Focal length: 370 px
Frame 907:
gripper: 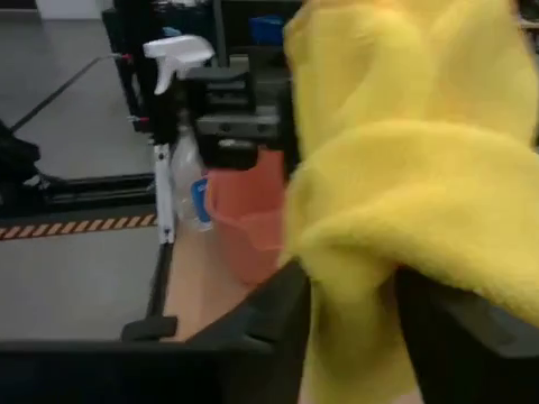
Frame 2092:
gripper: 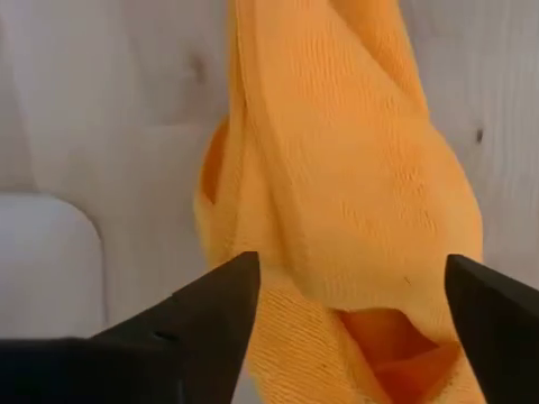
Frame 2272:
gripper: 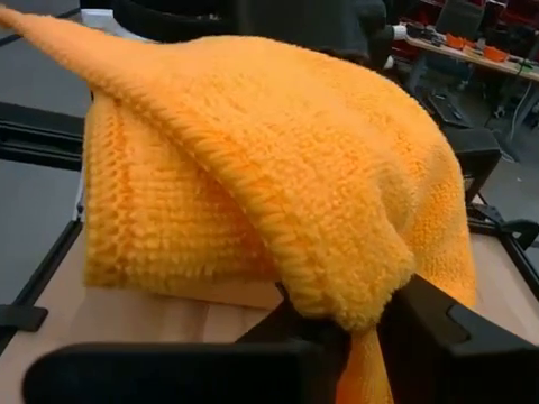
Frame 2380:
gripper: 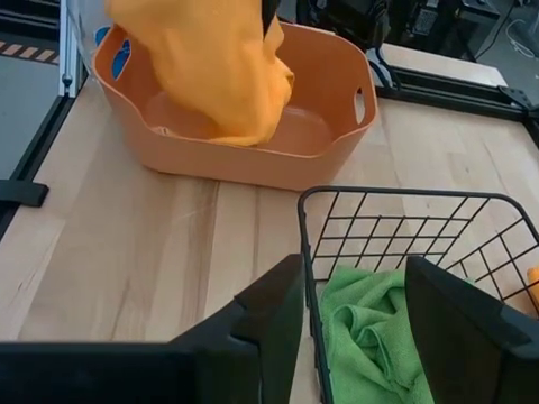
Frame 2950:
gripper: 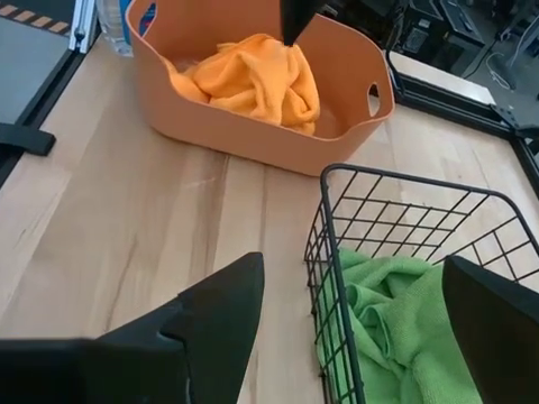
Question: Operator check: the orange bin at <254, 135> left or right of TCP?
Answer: left

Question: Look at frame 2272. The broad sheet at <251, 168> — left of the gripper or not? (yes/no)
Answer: yes

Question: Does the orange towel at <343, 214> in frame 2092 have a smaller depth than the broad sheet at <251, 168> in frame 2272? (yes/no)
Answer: no

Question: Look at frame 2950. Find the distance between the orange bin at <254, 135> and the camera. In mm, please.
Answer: 385 millimetres

